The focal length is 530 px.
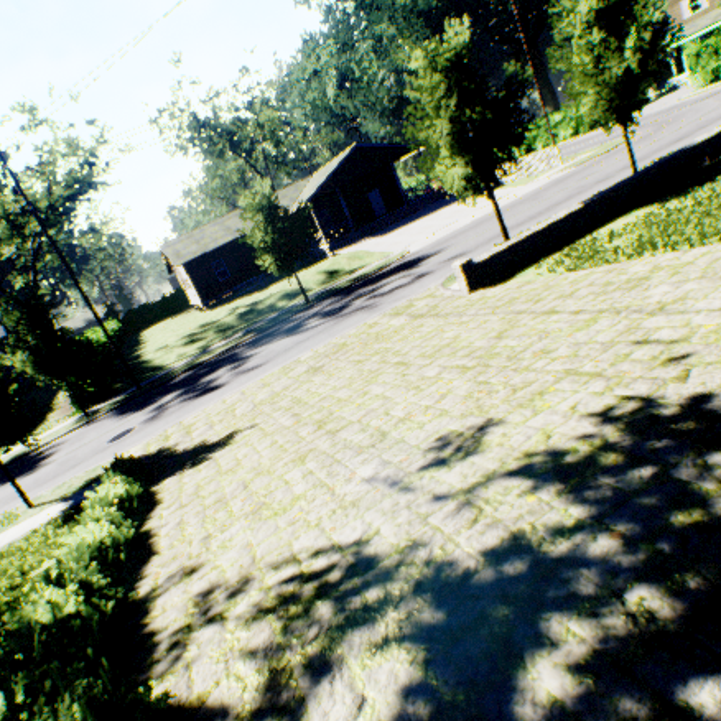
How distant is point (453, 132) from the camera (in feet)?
55.2

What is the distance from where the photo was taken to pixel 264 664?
12.4 ft

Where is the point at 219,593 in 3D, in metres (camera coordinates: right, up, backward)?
(-1.42, -2.34, -5.07)

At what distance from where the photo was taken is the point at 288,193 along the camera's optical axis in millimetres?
47510

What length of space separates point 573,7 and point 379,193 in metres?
29.3

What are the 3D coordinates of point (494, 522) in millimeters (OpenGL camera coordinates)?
(1073, -1319, -4271)

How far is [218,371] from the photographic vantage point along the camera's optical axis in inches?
834

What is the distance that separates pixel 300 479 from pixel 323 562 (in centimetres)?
242

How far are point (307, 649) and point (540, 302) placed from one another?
840 centimetres

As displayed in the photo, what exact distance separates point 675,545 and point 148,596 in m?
5.21

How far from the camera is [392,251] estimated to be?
32.7 metres

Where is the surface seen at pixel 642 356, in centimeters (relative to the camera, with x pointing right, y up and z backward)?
(306, 3, -598)

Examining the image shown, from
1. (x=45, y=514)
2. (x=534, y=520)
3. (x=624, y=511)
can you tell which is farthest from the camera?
(x=45, y=514)

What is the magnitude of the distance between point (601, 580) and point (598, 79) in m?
20.1

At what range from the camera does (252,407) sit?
14.0 metres

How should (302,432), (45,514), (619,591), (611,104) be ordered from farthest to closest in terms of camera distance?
1. (611,104)
2. (45,514)
3. (302,432)
4. (619,591)

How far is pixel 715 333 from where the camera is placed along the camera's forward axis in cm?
572

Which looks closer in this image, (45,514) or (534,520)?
(534,520)

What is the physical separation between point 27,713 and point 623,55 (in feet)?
75.4

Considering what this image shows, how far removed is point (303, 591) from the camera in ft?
14.6

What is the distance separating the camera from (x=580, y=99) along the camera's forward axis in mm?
20354

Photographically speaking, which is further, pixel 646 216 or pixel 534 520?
pixel 646 216

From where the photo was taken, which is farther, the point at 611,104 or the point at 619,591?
the point at 611,104
